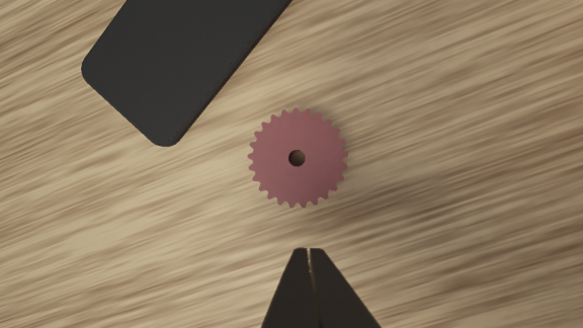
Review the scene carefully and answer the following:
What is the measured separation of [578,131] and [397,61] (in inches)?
3.75

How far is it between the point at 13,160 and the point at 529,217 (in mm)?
306

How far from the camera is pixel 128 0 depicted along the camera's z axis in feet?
0.537

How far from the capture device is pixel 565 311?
154mm

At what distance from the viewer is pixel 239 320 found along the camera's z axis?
0.169 meters

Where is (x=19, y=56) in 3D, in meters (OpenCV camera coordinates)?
(-0.175, -0.069, 0.180)

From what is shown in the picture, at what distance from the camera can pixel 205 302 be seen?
6.73 inches

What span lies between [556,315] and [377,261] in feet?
0.301

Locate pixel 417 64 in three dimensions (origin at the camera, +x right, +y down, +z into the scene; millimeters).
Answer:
(67, -53, 158)

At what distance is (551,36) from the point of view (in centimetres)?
15.2

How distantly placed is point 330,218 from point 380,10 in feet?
0.380

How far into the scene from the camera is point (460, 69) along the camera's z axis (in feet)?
0.513

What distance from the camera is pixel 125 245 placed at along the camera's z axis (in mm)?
175

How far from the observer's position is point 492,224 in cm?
15.6
